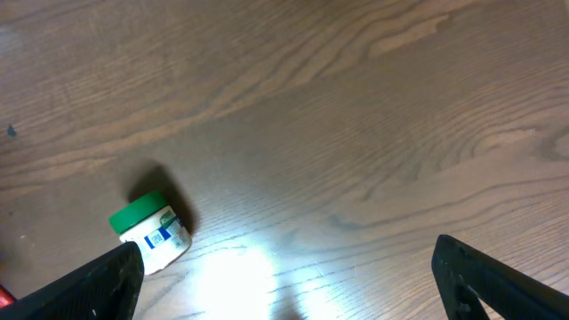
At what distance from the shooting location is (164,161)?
0.387m

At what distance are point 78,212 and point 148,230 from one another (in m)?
0.143

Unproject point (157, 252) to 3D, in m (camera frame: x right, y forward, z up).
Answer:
(-0.138, 0.318, -0.103)

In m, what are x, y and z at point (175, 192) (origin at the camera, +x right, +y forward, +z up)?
(-0.144, 0.390, -0.045)

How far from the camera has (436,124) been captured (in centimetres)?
39.8

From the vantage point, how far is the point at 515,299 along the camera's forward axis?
62mm

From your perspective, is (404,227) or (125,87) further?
(404,227)

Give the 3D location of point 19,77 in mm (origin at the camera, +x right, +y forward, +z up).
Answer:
(-343, 373, 106)

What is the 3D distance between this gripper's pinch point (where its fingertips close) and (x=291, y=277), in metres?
0.337

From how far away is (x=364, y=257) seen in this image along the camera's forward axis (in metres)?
0.406

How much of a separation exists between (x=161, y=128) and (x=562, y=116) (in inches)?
21.97

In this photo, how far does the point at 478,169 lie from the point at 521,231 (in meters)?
0.114

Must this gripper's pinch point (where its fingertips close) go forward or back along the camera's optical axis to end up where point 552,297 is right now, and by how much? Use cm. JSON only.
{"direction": "back", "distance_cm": 3.6}

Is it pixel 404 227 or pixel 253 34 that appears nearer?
pixel 253 34

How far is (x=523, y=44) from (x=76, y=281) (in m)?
0.539

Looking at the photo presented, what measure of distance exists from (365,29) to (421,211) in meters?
0.262

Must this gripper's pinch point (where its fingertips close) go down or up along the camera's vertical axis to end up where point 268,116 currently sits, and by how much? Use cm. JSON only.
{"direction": "up", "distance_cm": 9.2}

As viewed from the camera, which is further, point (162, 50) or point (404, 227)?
point (404, 227)

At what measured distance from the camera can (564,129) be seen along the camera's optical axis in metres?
0.406

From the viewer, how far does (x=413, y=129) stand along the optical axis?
1.301 feet

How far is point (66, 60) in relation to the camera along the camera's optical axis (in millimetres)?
373

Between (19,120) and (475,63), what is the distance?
61.9cm

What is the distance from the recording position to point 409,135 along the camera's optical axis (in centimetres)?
39.7

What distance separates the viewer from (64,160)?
38.2cm

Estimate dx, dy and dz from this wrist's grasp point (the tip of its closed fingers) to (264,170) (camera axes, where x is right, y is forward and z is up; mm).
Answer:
(-23, 297, 19)
